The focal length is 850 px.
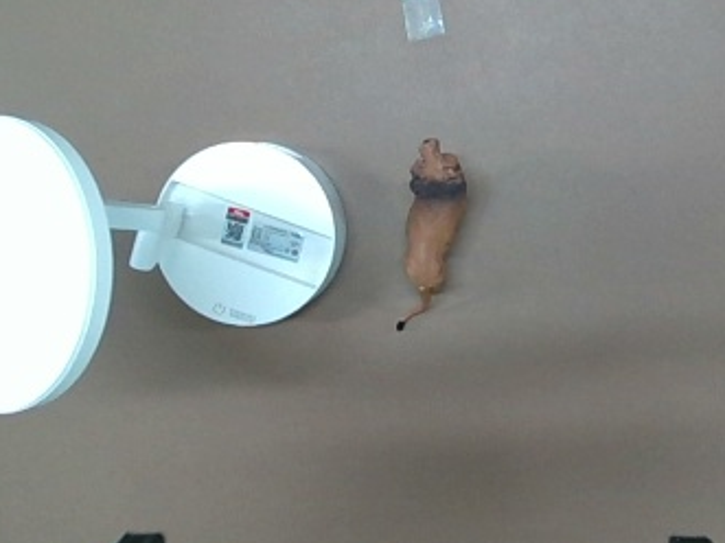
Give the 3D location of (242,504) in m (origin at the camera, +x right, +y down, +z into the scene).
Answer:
(-0.081, 0.160, 0.608)

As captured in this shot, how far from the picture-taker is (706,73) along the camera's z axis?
20.29 inches

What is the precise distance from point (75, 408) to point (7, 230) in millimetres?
299

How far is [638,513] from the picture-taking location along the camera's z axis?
22.05 inches

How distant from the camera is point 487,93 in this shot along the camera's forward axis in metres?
0.541

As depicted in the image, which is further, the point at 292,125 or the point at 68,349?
the point at 292,125

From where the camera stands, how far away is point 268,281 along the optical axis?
1.796ft

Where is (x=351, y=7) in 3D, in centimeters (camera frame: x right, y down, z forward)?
(-0.6, -17.1, 54.9)

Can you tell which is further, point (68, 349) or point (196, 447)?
point (196, 447)

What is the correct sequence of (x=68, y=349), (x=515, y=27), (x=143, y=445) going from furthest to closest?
(x=143, y=445)
(x=515, y=27)
(x=68, y=349)

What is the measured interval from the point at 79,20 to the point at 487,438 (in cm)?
38.9

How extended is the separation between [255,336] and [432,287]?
12.5 centimetres

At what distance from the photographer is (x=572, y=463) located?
56.3cm

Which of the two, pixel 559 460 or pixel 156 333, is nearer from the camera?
pixel 559 460

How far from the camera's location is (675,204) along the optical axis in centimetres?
53.0

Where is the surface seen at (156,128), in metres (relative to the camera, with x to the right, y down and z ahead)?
(-0.135, -0.096, 0.582)

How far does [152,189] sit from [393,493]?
0.860 ft

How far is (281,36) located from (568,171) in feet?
0.680

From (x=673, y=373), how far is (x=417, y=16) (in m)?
0.288

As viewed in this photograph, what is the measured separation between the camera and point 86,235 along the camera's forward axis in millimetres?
326

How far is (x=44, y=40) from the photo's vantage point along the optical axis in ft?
1.928

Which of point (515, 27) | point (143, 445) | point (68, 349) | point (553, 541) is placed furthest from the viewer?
point (143, 445)

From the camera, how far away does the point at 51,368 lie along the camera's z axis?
33.7cm
